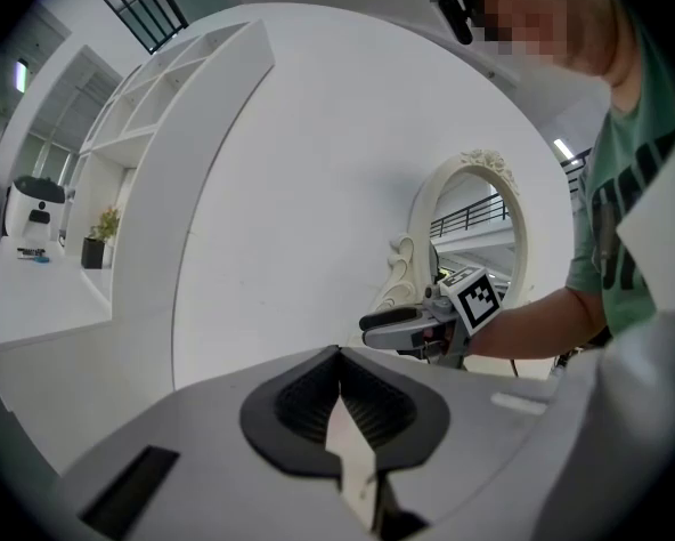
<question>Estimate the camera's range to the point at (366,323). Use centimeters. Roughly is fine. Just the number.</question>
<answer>27</answer>
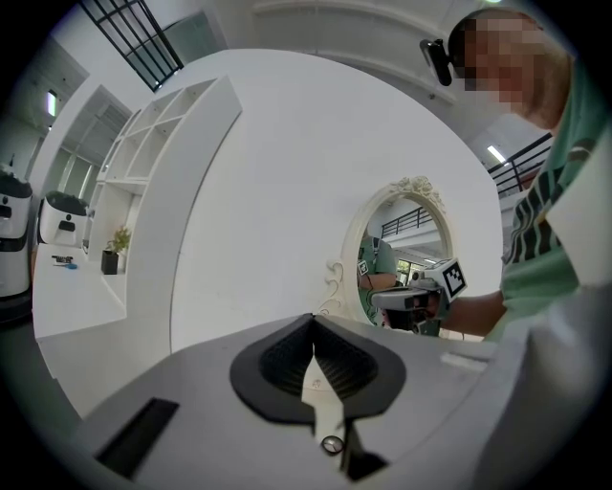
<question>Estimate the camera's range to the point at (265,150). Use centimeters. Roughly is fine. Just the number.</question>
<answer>59</answer>
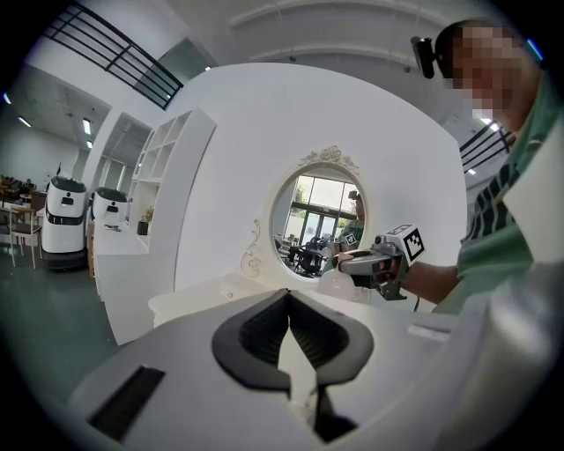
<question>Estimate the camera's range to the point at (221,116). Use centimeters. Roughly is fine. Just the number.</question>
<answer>94</answer>
